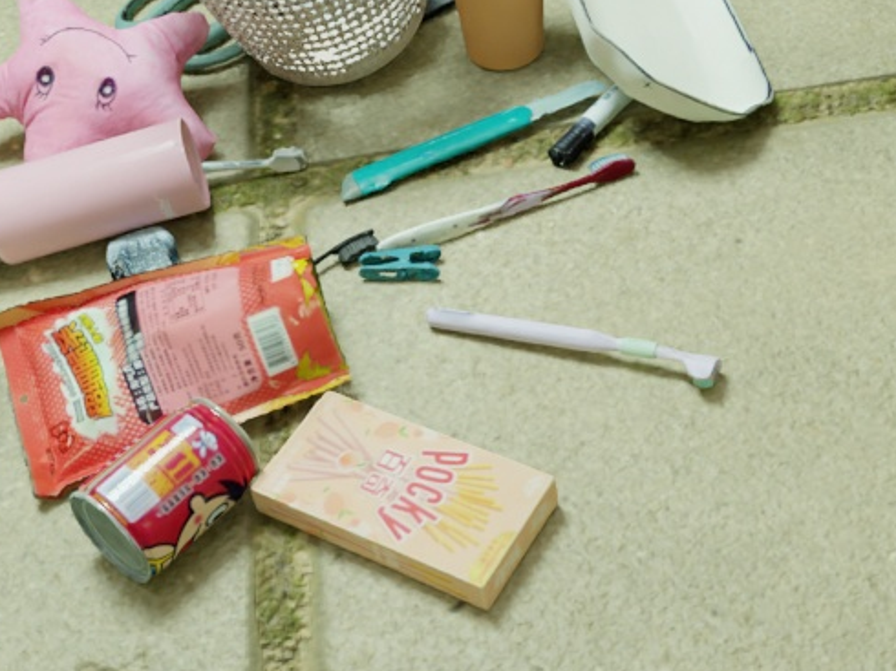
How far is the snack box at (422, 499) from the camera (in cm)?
95.8
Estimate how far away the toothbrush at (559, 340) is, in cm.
103.0
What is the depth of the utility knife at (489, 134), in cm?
118.4
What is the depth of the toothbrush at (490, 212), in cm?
113.0
